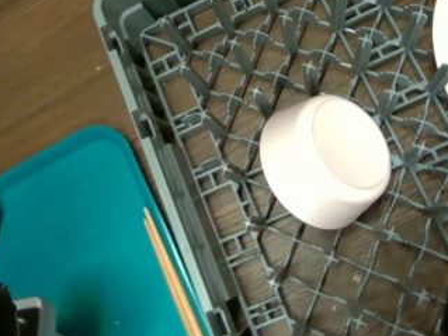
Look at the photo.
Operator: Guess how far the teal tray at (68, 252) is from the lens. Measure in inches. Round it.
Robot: 21in
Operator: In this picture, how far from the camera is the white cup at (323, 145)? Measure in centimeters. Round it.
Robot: 36cm
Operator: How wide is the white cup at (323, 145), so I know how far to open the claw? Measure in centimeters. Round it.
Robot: 11cm
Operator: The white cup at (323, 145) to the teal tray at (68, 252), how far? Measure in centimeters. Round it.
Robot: 33cm
